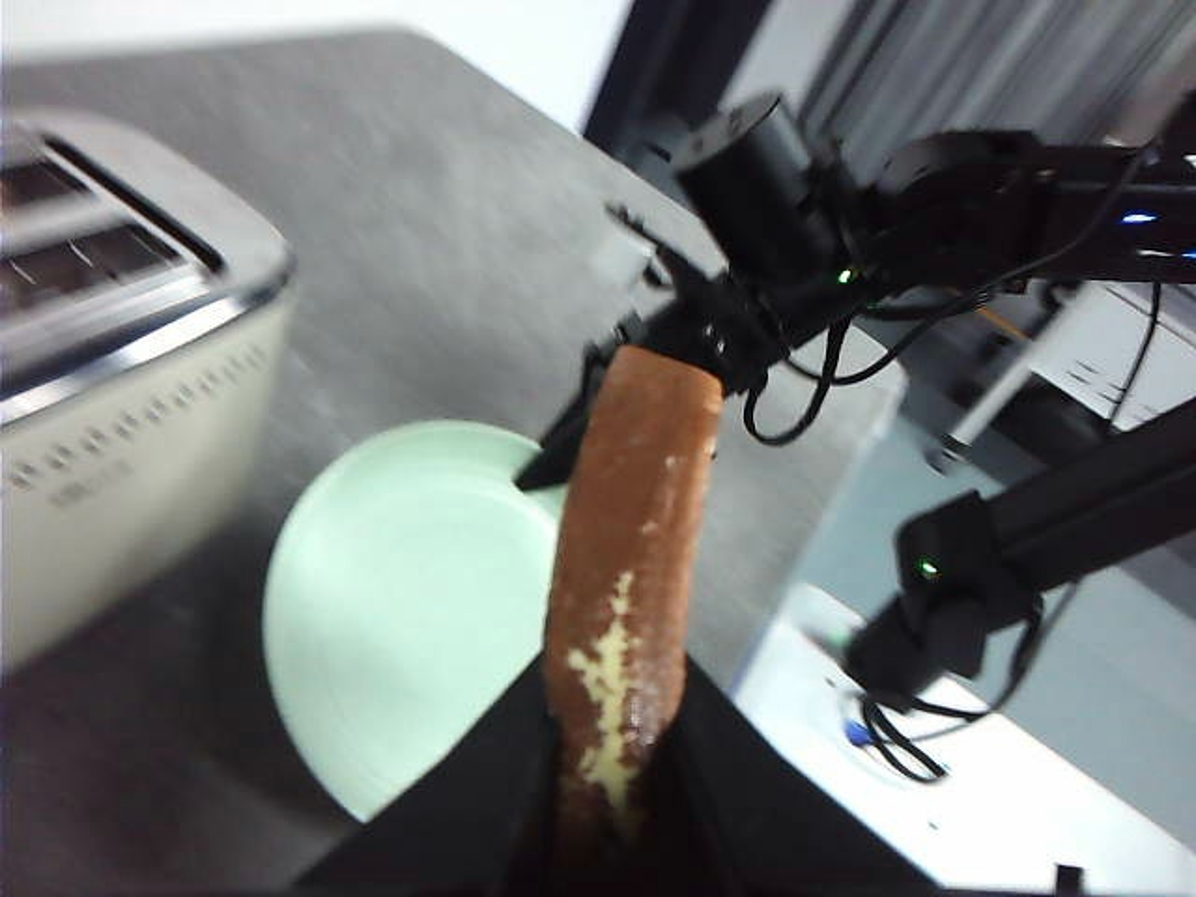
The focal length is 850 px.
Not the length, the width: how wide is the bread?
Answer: Around 1.4 cm.
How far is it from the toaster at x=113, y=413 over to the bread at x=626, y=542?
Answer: Around 29.9 cm.
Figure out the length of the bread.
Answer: Around 5.3 cm.
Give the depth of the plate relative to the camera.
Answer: Around 41.4 cm.
